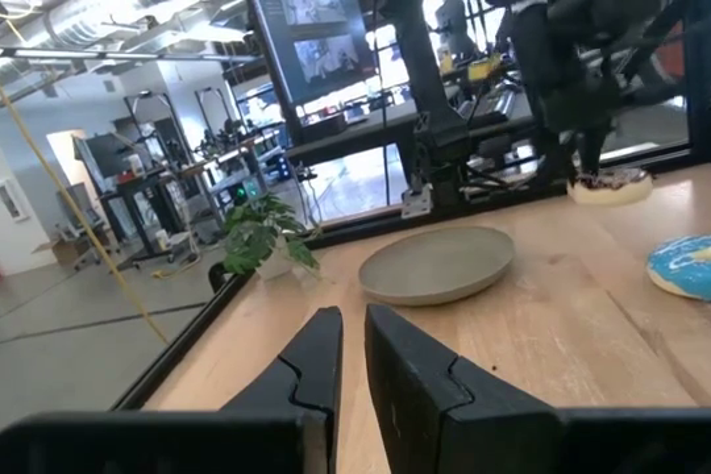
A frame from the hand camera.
> To get my fingers lined up with the blue-iced donut, which way and how far do I move sideways (millimetres)? Reply in plain English.
314 mm to the right, approximately.
> find the forward offset of the blue-iced donut from the fingertips along the approach axis
Measure in millimetres. Reply in plain English.
238 mm from the fingertips.
